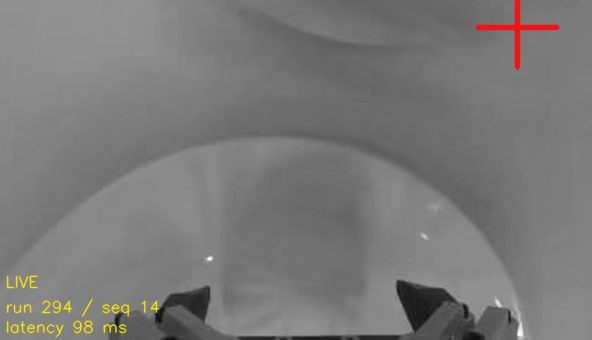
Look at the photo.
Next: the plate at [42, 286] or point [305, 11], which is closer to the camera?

the plate at [42, 286]

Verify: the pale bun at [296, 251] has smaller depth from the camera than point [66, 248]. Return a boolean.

false

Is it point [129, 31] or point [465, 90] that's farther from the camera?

point [465, 90]

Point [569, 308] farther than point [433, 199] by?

4.9 cm

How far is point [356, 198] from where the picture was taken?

24.8 cm

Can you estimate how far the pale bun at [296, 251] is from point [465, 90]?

14.7 cm

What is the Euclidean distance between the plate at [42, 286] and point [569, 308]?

31.6 cm

